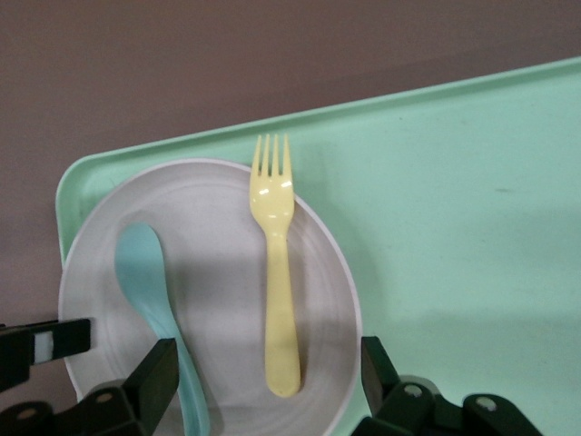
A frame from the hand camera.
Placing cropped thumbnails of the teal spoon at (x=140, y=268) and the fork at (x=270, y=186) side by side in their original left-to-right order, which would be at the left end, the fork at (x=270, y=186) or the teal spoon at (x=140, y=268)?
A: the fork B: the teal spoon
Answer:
B
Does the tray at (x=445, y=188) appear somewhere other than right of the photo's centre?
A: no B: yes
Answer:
A
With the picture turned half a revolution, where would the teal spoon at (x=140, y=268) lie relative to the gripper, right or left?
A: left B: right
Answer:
B
